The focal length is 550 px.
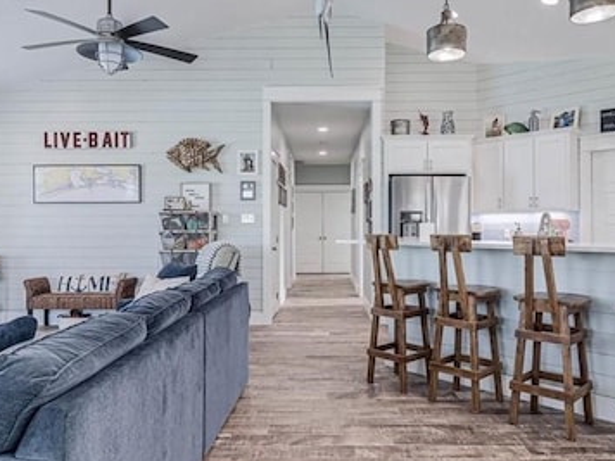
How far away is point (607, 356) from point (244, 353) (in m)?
2.17

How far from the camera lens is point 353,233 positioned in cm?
1133

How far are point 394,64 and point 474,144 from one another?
1.35m

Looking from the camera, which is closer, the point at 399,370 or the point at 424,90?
the point at 399,370

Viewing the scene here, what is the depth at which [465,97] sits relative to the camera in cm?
645

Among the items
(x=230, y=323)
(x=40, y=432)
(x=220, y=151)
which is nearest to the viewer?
(x=40, y=432)

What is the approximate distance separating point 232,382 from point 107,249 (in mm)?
3659

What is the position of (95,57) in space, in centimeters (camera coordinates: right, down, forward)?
(-157, -128, 412)

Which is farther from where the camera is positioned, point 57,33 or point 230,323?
point 57,33

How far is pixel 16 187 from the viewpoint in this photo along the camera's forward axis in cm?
627

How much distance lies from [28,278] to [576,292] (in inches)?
219

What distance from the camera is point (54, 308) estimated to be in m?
5.71

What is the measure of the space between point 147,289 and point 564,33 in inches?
182

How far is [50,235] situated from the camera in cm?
627

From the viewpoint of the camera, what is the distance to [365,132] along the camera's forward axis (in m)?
7.86

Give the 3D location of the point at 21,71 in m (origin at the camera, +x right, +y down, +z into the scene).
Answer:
(-3.03, -1.68, 5.90)

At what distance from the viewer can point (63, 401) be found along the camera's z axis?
128 cm

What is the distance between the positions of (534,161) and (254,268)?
10.7ft

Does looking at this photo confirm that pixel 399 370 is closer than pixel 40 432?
No

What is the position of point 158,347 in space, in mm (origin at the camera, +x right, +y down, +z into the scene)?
(-509, 402, 1870)

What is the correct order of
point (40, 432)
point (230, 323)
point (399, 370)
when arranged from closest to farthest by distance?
point (40, 432), point (230, 323), point (399, 370)

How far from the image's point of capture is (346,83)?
6.14 meters

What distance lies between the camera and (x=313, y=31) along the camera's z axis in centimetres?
618
